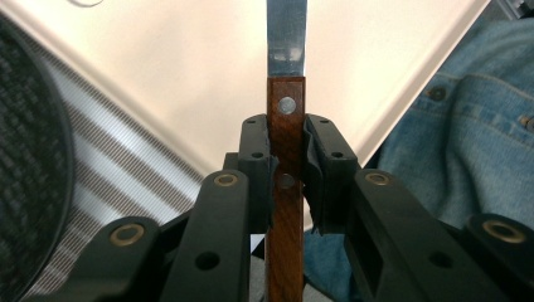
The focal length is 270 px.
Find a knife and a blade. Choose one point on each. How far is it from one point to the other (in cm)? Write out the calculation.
Knife: pixel (278, 251), depth ~ 10.6 cm
Blade: pixel (291, 45), depth ~ 9.8 cm
Gap in the image plane ~ 7.7 cm
Depth gap = 10.6 - 9.8 = 0.8 cm
Total distance = sqrt(gap in the image plane**2 + depth gap**2) = sqrt(7.7**2 + 0.8**2) = 7.7 cm
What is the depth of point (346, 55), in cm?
20.5
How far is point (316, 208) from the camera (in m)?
0.086
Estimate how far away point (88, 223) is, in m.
0.168
